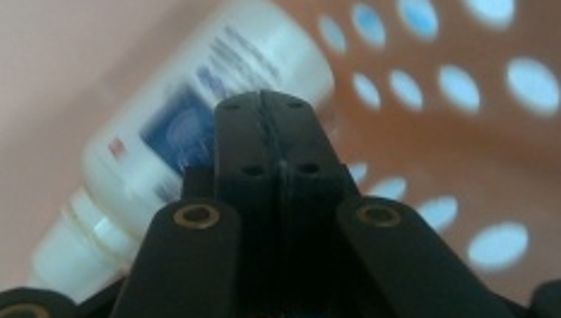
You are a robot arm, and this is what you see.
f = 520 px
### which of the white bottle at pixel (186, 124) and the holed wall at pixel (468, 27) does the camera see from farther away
the white bottle

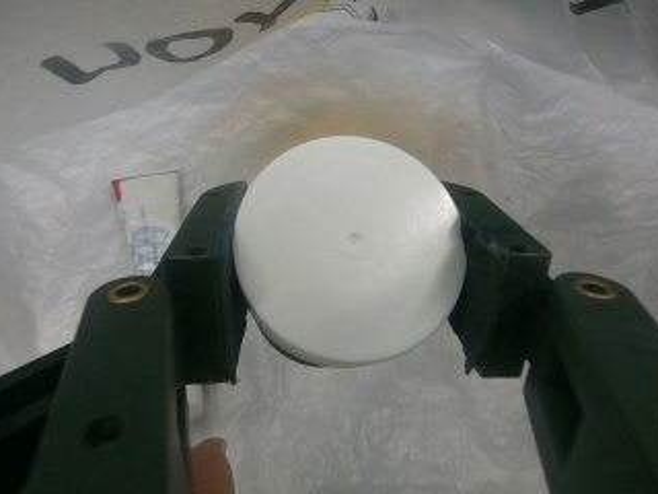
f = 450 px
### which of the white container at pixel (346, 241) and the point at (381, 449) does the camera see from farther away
the point at (381, 449)

